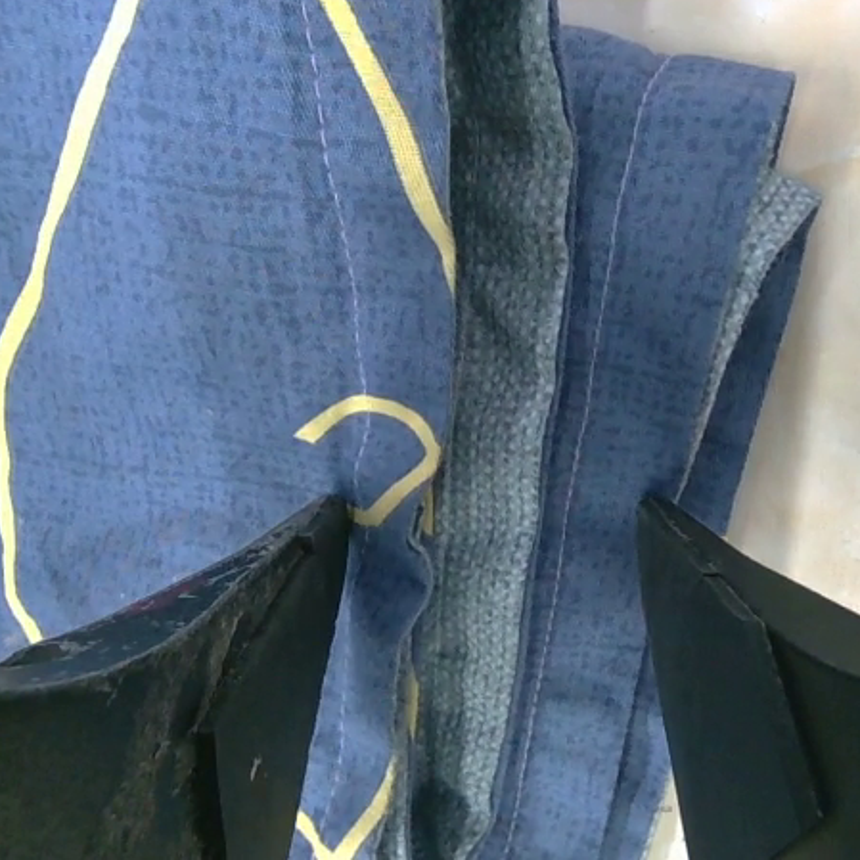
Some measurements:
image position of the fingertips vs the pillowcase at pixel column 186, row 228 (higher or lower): lower
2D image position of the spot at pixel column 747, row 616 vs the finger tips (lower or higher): lower
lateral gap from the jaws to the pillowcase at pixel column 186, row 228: 5.3 cm left
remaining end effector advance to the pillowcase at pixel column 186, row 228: 2.8 cm
